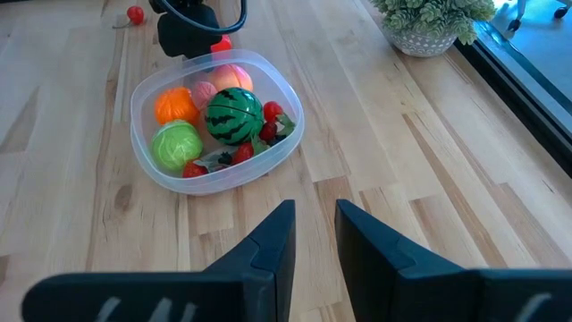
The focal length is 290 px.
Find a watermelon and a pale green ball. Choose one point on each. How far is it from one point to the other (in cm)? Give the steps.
Watermelon: pixel (233, 117), depth: about 28.1 cm
Pale green ball: pixel (175, 142), depth: about 28.9 cm
Gap across the image: about 6.4 cm
Depth gap = 28.9 - 28.1 = 0.8 cm
Straight-line distance = sqrt(gap across the image^2 + depth gap^2) = sqrt(6.4^2 + 0.8^2) = 6.4 cm
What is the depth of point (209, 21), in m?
0.300
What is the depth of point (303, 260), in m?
0.267
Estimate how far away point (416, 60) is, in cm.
42.9
